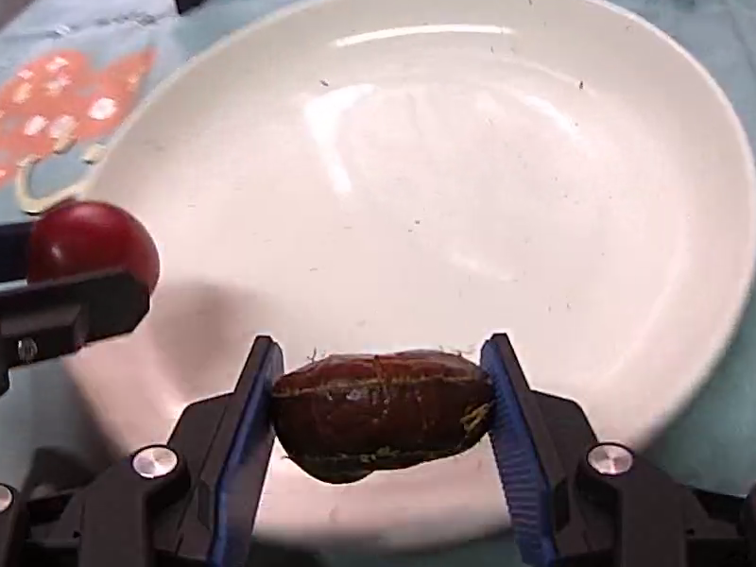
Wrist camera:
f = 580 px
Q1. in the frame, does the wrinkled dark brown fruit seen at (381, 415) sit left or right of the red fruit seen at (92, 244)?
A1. right

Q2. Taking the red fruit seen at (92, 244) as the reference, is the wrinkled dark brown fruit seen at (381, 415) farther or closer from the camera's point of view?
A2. closer

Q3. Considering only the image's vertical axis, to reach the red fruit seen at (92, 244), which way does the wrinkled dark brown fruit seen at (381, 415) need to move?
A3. up

